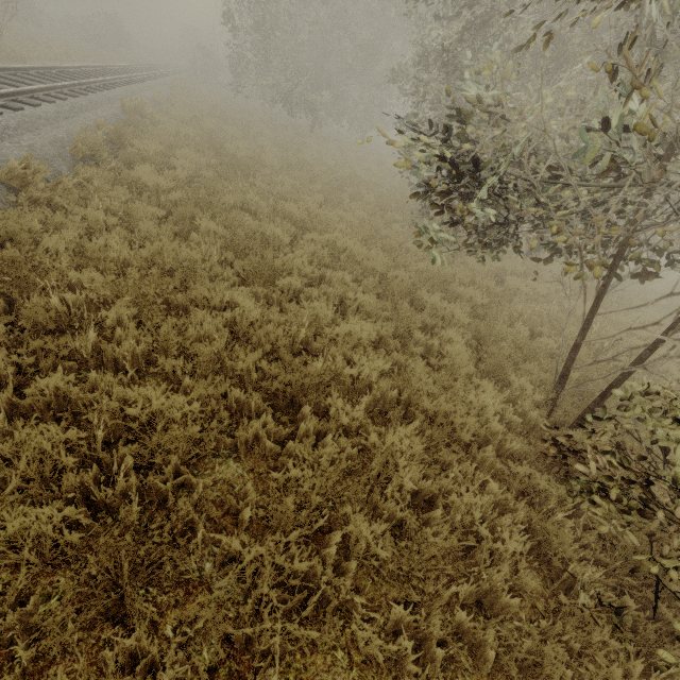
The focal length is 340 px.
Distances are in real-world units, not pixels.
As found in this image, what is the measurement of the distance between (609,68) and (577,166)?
12.9 feet

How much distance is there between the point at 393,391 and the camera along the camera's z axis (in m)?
4.06

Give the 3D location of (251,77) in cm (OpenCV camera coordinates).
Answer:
(-564, -1673, 2162)

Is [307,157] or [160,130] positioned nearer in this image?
[160,130]

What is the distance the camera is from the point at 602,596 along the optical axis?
286 centimetres

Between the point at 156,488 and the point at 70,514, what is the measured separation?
56cm

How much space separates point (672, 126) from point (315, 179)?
9645 mm

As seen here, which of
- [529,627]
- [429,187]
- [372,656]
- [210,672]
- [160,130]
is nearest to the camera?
[210,672]

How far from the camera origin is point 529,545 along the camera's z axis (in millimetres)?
2961

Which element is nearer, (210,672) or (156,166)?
(210,672)

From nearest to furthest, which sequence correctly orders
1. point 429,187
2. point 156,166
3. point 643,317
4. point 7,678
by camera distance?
point 7,678 → point 429,187 → point 156,166 → point 643,317

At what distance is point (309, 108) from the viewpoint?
20.5 m

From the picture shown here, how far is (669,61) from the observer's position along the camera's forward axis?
516 centimetres

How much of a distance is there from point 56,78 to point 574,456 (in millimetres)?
19114

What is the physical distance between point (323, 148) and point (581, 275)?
18.9 m

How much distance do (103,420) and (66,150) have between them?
7.44 meters

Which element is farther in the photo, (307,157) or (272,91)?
(272,91)

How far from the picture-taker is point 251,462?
10.5 ft

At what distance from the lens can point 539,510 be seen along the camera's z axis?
3.54 meters

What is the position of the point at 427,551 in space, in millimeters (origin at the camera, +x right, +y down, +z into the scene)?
(653, 1578, 2531)

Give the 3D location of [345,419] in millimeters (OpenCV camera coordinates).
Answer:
(59, 802, 3443)

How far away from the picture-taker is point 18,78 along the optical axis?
1087cm
